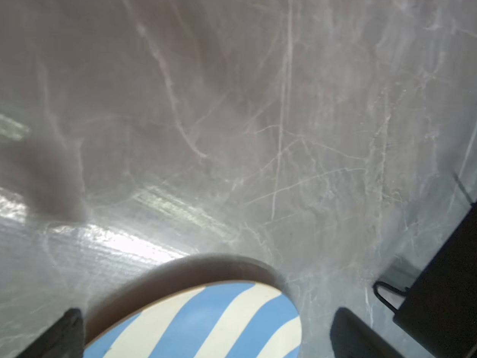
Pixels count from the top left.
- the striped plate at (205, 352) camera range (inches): 7.2
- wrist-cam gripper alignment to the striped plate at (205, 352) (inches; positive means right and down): -0.2, 3.9
